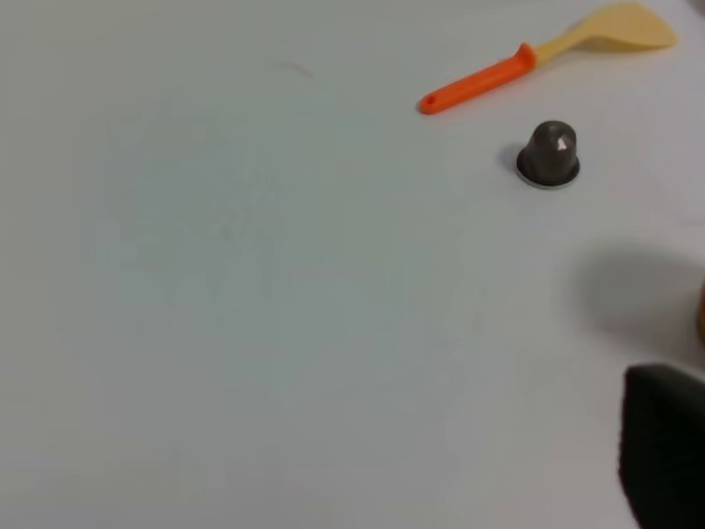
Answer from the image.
**Question:** Cutting the print down the middle and keeping only the right piece, would you still have most of the orange handle?
**Answer:** Yes.

**Question:** For someone being photographed and looking back at this camera, is the orange handle on their right or left?
**Answer:** Left.

